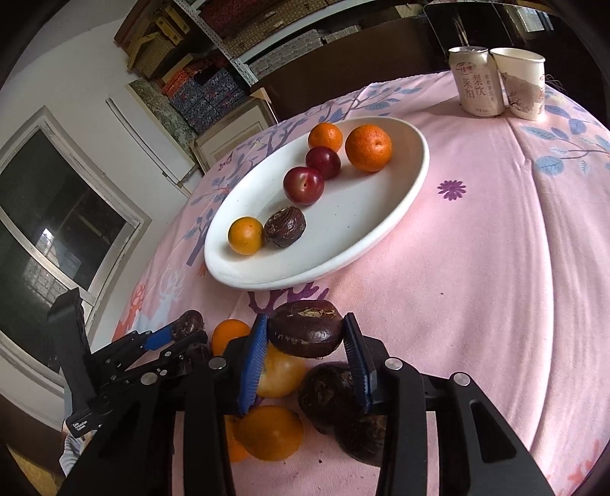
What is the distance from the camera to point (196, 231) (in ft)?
1.274

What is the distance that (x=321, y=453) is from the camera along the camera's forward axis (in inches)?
4.12

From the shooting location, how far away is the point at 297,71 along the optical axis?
32.90 inches

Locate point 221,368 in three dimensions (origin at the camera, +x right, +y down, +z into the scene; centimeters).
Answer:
(-3.0, 3.9, 7.4)

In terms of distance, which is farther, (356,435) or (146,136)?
(146,136)

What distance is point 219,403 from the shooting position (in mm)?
61

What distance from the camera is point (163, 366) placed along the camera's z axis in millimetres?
152

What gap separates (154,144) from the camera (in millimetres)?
1102

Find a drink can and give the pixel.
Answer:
(475, 80)

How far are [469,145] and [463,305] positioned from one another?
0.569 ft

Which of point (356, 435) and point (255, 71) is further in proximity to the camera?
point (255, 71)

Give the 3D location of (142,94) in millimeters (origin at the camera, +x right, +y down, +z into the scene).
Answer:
(-1061, -1075, 945)

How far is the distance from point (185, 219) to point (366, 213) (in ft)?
1.356

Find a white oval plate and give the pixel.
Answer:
(381, 214)

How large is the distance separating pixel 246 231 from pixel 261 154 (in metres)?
0.308

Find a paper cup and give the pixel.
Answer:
(524, 82)

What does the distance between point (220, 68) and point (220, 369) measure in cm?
156.9

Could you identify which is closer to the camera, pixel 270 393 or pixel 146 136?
pixel 270 393

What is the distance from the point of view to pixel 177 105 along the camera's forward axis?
1144 millimetres

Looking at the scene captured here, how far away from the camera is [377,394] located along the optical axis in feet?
0.215
